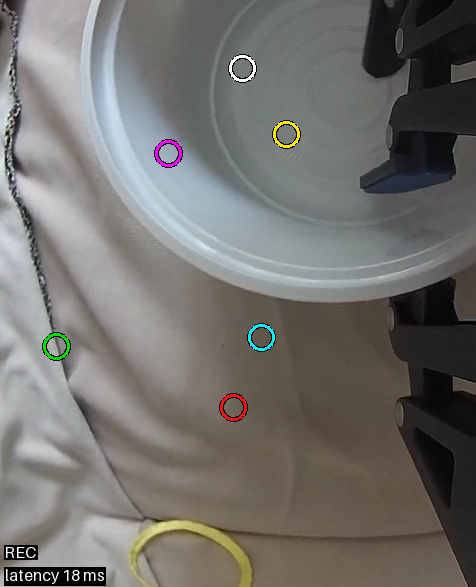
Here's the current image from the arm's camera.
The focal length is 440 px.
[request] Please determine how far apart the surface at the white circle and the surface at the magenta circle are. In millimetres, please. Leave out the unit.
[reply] 47
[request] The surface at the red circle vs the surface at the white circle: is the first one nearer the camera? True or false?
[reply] False.
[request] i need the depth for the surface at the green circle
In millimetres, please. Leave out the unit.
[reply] 364
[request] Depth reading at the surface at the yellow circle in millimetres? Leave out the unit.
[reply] 155
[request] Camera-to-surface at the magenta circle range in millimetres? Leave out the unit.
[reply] 138
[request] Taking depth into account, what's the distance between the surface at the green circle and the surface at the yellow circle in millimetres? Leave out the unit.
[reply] 297
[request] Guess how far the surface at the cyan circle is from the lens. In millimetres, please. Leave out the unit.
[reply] 279
